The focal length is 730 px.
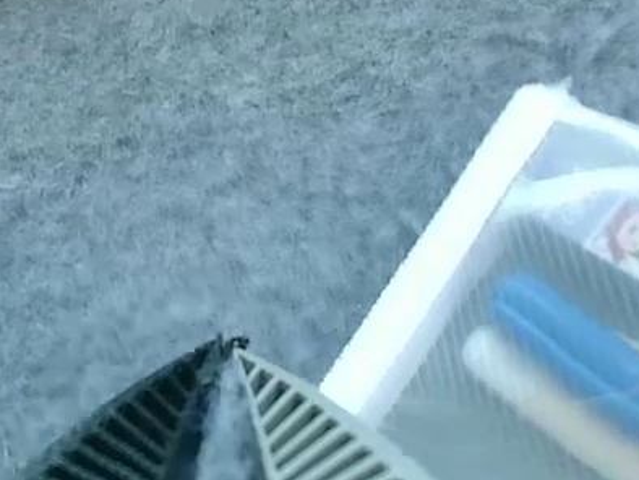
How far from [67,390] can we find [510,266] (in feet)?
0.35

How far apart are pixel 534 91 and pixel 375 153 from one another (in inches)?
1.55

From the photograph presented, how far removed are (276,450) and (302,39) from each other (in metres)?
0.13

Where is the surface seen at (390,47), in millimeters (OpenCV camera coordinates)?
(18, -50, 195)

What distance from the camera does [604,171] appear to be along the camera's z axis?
169 millimetres

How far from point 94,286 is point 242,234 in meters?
0.04

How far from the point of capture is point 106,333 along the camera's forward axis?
0.588ft

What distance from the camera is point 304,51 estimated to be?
0.20 metres

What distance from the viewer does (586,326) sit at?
15.7 centimetres

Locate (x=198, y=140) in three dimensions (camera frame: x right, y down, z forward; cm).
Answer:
(-3.3, -2.7, 19.6)

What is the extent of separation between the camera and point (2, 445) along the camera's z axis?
173mm

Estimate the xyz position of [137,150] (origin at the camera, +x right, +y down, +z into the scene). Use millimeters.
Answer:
(-50, -25, 200)

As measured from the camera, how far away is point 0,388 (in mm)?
179

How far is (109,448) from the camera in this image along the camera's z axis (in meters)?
0.10

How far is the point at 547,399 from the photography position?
153 mm

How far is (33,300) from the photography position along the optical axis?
0.615 ft

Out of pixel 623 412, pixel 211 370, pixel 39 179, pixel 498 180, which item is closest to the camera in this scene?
pixel 211 370

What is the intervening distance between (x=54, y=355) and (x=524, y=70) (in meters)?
0.14

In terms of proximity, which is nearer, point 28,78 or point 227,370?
point 227,370

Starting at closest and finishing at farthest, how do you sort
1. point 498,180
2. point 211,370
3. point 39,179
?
point 211,370
point 498,180
point 39,179

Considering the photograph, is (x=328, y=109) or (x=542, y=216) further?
(x=328, y=109)

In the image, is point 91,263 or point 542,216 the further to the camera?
point 91,263

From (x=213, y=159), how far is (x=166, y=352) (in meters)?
0.05
